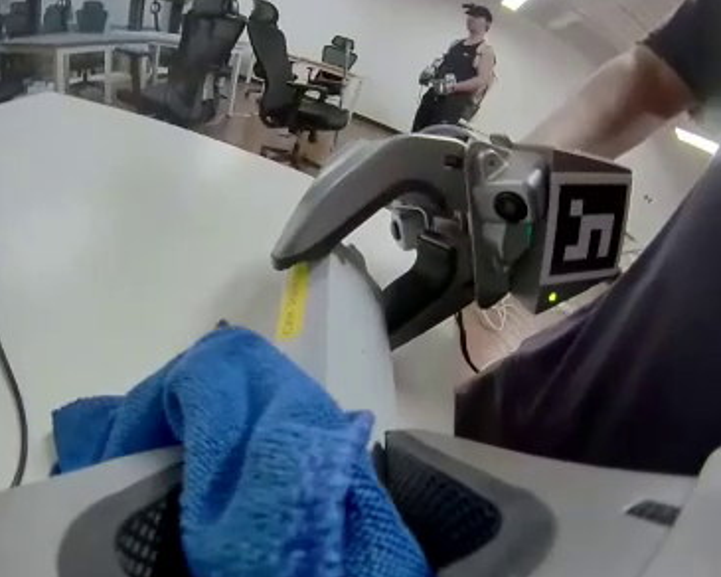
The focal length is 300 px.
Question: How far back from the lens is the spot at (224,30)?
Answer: It's 1183mm away.

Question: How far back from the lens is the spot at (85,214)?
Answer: It's 176mm away.

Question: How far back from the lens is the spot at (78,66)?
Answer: It's 1669mm away.

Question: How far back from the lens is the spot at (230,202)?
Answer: It's 264mm away.

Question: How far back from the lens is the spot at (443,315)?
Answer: It's 182mm away.

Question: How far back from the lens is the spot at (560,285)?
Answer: It's 161mm away.

